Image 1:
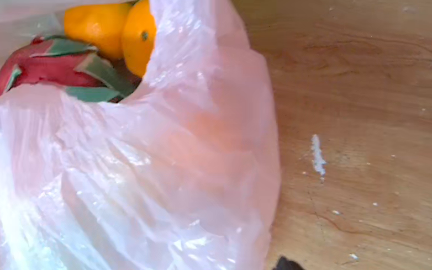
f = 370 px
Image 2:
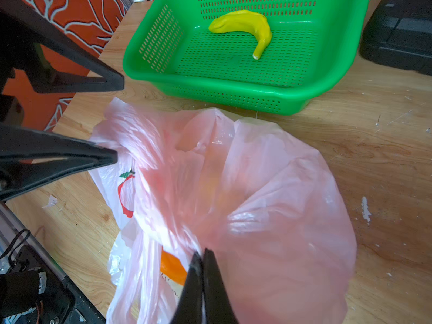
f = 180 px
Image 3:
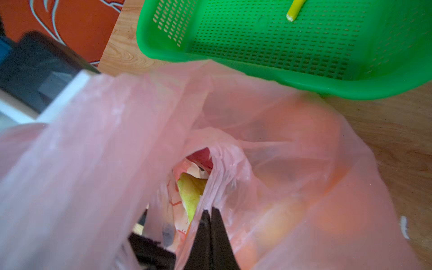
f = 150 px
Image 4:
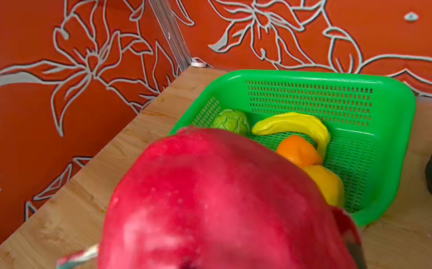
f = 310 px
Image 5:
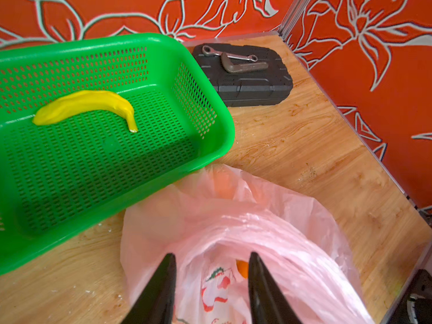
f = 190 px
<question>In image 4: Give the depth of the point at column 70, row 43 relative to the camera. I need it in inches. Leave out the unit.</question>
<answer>29.0</answer>
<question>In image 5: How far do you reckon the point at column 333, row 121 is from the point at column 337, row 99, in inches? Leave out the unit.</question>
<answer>6.0</answer>
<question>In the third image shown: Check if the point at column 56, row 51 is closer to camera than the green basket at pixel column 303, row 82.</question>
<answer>Yes</answer>
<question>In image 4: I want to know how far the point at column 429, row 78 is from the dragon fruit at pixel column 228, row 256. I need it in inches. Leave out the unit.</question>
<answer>24.5</answer>
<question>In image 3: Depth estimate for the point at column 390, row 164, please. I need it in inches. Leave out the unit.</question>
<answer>7.0</answer>
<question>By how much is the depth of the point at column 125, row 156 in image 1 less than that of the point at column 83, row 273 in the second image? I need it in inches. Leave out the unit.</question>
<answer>6.0</answer>
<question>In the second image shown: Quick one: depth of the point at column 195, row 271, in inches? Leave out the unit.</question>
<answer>3.1</answer>
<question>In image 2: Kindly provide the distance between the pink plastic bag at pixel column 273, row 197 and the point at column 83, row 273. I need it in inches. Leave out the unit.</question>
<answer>14.9</answer>
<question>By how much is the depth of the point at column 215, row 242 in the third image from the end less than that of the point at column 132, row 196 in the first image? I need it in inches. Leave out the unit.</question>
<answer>4.0</answer>
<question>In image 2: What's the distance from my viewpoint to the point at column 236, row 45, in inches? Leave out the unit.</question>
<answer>15.4</answer>
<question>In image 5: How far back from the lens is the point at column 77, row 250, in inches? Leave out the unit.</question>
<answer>11.0</answer>
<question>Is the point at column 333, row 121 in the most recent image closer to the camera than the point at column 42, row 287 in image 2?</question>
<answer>No</answer>
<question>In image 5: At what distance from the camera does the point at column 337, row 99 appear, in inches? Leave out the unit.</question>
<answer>26.5</answer>
